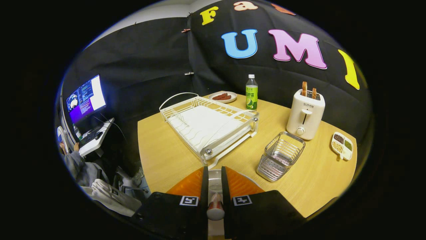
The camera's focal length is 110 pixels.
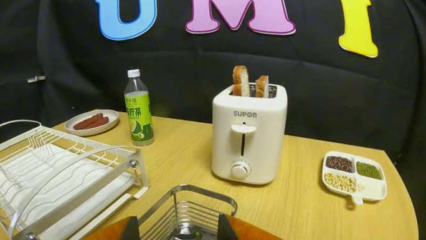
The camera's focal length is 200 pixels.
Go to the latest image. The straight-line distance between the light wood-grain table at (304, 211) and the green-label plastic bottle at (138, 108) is 41.8 cm.
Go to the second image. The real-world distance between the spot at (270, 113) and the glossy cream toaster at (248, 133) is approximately 4.7 cm.
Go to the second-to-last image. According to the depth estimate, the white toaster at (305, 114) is 25.5 cm from the camera.
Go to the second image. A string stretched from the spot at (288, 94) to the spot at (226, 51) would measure 23.9 cm.
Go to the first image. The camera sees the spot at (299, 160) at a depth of 23.4 cm.
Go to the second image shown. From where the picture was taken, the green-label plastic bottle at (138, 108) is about 45.1 cm away.
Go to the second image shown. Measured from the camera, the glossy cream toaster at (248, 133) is 28.8 cm away.
